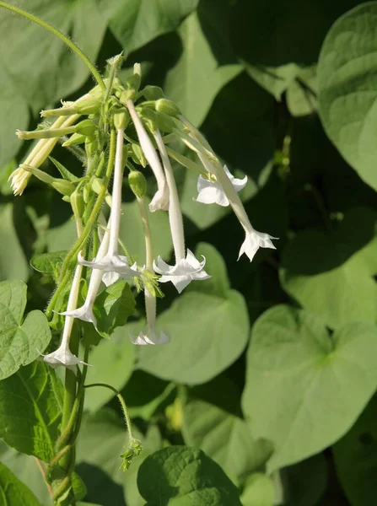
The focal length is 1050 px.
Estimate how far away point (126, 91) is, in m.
0.446
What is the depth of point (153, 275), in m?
0.459
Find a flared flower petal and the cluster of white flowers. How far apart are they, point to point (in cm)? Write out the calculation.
Flared flower petal: at (181, 271), depth ≈ 45.6 cm
Cluster of white flowers: at (160, 202), depth ≈ 43.7 cm
Offset in the image plane ≈ 3.0 cm
Depth offset = 45.6 - 43.7 = 1.9 cm
Distance = √(offset in the image plane² + depth offset²) = √(3.0² + 1.9²) = 3.6 cm
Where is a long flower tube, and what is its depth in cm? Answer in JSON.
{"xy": [177, 236], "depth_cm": 47.2}
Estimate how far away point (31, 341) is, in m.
0.460
